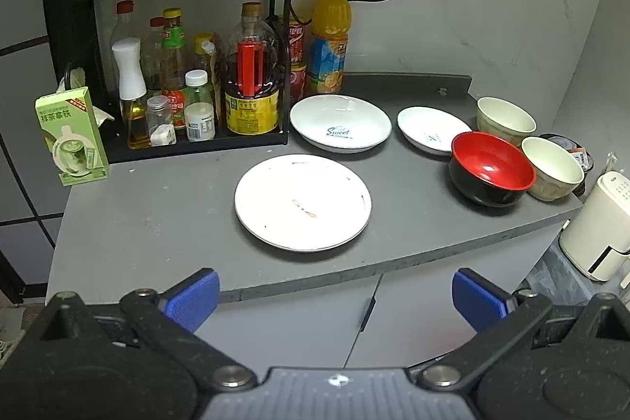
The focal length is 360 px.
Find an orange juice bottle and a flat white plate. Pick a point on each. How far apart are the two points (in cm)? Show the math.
Orange juice bottle: at (329, 38), depth ≈ 66.7 cm
Flat white plate: at (303, 202), depth ≈ 53.5 cm
Difference across the image ≈ 31.7 cm
Depth difference = 66.7 - 53.5 = 13.2 cm
Straight-line distance = √(difference across the image² + depth difference²) = √(31.7² + 13.2²) = 34.3 cm
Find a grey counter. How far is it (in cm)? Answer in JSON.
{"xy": [148, 221], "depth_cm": 46.8}
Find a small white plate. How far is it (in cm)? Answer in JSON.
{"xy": [432, 131], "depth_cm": 74.8}
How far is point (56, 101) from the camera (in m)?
0.400
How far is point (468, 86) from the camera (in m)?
0.952
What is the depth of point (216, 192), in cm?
53.3
